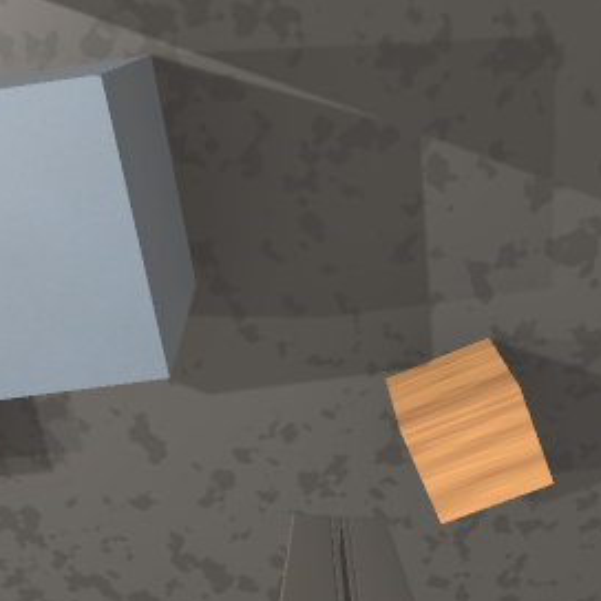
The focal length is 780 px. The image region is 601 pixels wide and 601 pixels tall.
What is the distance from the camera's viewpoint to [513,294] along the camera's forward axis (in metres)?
0.189

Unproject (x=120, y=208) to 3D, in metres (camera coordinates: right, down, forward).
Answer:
(-0.029, -0.014, 0.127)

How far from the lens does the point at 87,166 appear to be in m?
0.125

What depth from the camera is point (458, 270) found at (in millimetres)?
186

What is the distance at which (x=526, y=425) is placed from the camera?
17.0cm

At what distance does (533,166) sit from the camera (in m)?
0.178

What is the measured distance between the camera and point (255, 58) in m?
0.169

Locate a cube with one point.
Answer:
[469,431]

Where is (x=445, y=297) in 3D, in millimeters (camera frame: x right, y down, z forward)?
(35, 0, 188)

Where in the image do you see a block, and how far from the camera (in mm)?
(3, 233), 128 mm

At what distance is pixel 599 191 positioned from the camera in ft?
0.592

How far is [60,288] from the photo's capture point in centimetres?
13.1
